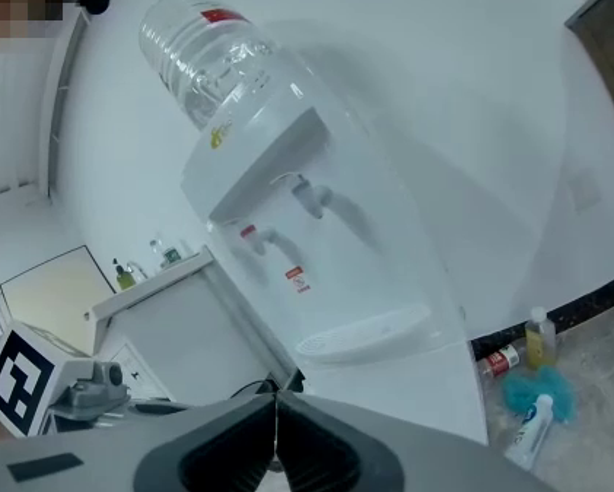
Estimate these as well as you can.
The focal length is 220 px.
[request] Would the point at x=149, y=317 be more than 400 millimeters from the camera in this shot?
[reply] Yes.
[request] Estimate depth: the point at x=282, y=295. Use mm.
[reply] 399 millimeters.
[request] what is distance of the point at x=194, y=389 to the camera
Use mm.
[reply] 591 millimeters.
[request] how far is it the point at x=188, y=310 to the point at x=149, y=317
Use mm.
[reply] 163 millimeters.
